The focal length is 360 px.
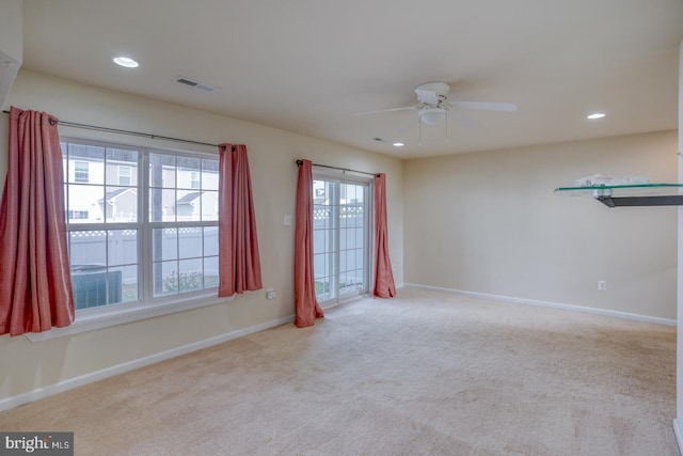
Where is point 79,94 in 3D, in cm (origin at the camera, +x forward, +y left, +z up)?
(294, 213, 108)

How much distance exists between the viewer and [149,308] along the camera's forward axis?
3395 millimetres

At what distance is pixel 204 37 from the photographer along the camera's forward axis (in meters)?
2.22

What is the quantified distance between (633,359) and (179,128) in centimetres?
493

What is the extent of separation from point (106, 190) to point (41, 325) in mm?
1169

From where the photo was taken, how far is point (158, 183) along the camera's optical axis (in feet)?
11.5

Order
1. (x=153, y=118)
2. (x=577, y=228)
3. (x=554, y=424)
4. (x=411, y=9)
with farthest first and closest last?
(x=577, y=228) → (x=153, y=118) → (x=554, y=424) → (x=411, y=9)

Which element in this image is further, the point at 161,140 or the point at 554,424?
the point at 161,140

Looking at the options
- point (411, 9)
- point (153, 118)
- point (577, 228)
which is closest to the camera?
point (411, 9)

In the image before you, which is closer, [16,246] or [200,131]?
[16,246]

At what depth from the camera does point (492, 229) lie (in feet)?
19.3

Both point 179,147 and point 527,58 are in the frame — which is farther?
point 179,147

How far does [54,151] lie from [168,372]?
202cm

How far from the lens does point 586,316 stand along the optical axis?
4.90 m

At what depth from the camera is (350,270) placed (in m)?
5.94

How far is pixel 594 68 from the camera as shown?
2641 mm

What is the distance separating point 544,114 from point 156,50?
363 centimetres

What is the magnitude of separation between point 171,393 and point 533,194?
528 cm

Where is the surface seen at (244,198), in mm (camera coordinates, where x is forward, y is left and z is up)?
(3969, 1058, 327)

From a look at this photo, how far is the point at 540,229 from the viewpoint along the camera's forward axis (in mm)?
5418

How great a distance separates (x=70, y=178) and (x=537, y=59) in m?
3.67

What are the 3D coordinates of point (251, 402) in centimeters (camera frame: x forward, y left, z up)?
(270, 67, -130)

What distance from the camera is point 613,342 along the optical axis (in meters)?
3.94
